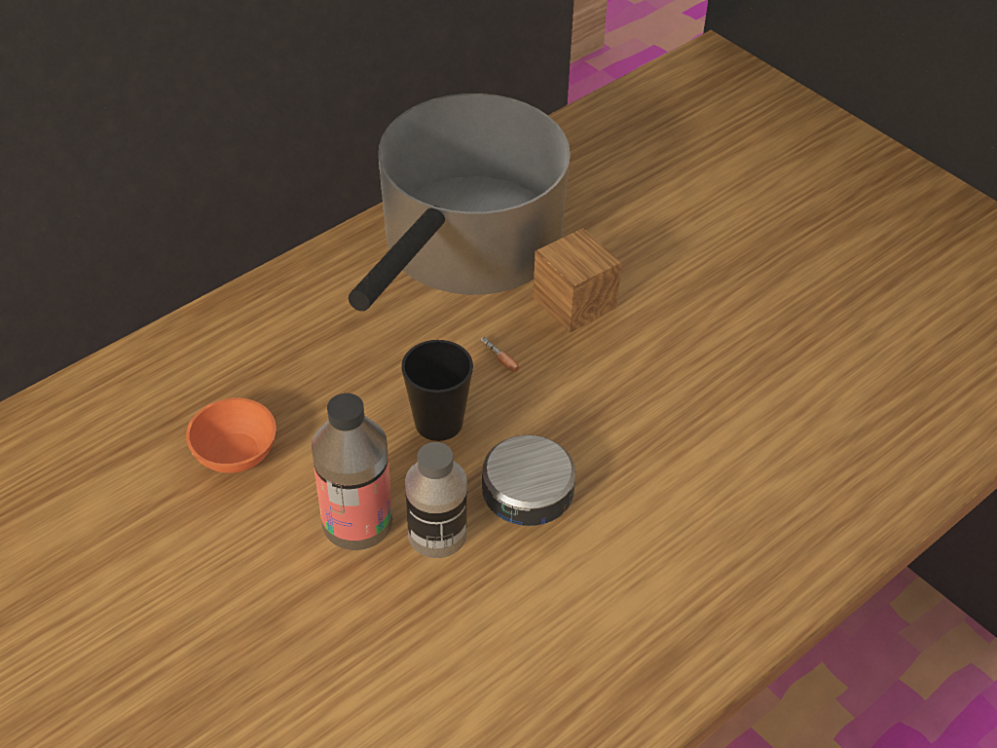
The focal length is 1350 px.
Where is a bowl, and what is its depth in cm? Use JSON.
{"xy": [231, 434], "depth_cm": 128.5}
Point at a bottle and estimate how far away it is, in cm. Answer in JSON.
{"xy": [352, 475], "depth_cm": 112.4}
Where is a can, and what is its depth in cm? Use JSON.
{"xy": [528, 480], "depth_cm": 121.4}
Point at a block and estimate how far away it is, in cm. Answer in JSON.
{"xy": [576, 280], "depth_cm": 134.5}
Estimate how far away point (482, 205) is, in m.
1.515
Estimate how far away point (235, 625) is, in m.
1.148
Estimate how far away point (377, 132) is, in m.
1.868
